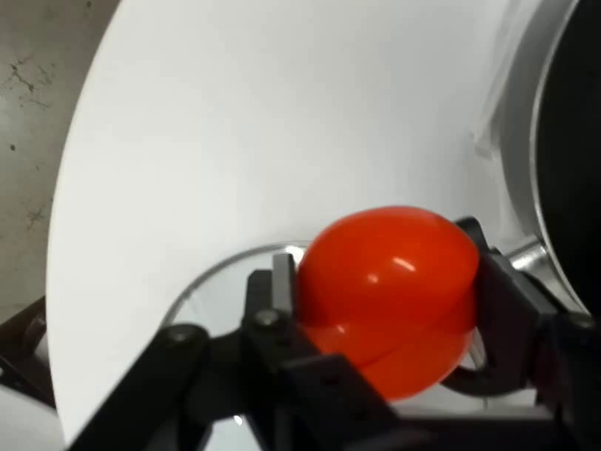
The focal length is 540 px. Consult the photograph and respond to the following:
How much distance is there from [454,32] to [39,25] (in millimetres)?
1084

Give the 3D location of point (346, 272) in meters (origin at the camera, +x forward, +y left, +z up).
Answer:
(0.152, -0.013, -0.013)

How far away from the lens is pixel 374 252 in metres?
0.152

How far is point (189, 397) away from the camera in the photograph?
0.336 feet

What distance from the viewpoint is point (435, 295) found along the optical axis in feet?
0.492

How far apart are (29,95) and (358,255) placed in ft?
4.048

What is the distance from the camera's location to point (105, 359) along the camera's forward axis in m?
0.422

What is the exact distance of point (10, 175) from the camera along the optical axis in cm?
123.2

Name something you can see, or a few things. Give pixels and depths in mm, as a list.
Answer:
- red tomato-like ball [388, 292]: 149 mm
- lid [213, 292]: 394 mm

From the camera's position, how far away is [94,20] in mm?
1120

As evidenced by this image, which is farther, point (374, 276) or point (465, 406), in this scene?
point (465, 406)

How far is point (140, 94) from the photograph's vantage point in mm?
372

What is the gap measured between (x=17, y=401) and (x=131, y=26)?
47.5 cm

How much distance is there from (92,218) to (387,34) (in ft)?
0.802

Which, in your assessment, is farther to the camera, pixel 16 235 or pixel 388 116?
pixel 16 235

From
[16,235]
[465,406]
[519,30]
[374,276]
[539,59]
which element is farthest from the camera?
[16,235]

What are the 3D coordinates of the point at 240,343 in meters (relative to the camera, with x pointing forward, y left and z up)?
(0.123, 0.014, -0.027)

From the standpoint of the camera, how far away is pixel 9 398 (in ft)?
2.017
